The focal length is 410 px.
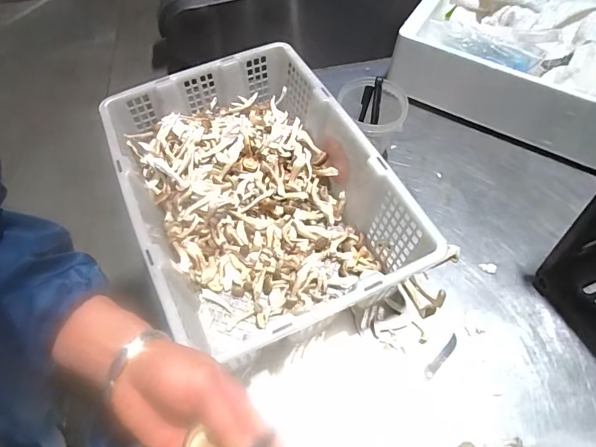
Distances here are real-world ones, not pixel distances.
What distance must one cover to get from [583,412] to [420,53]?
0.658 metres

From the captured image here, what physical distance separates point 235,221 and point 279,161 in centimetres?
13.0

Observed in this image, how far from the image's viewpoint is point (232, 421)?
0.280 metres

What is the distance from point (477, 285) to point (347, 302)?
313 mm

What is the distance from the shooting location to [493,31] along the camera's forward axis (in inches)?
34.58

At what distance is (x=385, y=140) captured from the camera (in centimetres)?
84.8

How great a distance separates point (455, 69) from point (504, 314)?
47.8 centimetres

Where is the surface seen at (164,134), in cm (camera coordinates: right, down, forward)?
(-23.9, -15.9, 70.5)

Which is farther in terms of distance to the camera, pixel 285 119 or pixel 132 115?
pixel 285 119

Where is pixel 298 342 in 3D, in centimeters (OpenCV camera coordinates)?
(-0.3, 17.8, 64.7)

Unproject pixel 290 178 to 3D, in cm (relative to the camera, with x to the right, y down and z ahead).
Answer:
(-1.6, -8.5, 75.4)

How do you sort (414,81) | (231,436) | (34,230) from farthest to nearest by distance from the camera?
(414,81)
(34,230)
(231,436)

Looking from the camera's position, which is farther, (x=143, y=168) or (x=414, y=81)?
(x=414, y=81)

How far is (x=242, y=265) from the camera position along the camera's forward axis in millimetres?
677

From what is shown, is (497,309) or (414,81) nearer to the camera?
(497,309)

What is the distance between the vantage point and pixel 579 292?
705mm

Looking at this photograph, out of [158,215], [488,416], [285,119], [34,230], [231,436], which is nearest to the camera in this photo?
[231,436]

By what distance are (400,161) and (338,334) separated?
1.233 feet

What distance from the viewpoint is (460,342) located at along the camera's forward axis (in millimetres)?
658

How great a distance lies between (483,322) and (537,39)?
561mm

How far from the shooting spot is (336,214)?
746mm

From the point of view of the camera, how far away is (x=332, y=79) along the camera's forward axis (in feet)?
3.311

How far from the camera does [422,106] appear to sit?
92.7 cm
